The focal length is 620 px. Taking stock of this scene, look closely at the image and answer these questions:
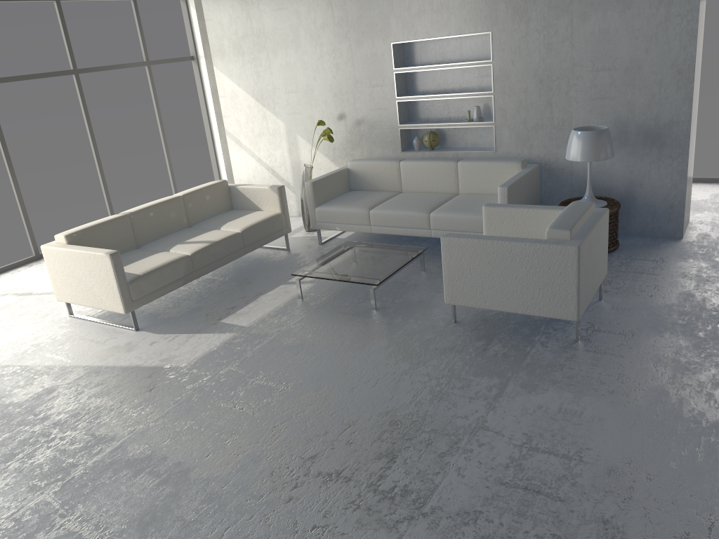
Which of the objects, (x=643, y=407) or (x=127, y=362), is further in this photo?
(x=127, y=362)

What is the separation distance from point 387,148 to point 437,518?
4.17 m

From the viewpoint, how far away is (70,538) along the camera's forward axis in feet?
8.14

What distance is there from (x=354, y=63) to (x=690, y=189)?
10.2ft

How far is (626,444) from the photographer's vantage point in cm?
264

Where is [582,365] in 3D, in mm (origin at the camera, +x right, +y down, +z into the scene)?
(1174, 505, 3280)

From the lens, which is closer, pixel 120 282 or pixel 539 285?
pixel 539 285

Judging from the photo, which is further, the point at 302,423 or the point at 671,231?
the point at 671,231

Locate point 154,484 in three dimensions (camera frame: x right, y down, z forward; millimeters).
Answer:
(-904, 948, 2742)

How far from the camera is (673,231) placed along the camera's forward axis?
4888mm

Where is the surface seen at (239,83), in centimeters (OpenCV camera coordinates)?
(-128, -199, 663)

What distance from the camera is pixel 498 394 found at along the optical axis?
10.2 feet

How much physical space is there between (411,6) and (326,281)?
98.8 inches

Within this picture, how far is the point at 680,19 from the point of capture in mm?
4373

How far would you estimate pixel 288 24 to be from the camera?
6.05 m

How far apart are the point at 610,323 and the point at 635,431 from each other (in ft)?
3.53

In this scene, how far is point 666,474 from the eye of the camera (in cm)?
245

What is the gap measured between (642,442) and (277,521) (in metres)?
1.56

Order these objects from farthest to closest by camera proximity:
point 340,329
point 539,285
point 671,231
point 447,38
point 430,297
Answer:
point 447,38 > point 671,231 > point 430,297 > point 340,329 > point 539,285

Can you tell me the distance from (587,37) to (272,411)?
3644 millimetres

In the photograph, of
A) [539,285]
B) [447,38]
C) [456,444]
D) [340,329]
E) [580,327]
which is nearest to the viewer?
[456,444]

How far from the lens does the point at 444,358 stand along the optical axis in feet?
11.5

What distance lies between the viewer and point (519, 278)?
11.5 feet
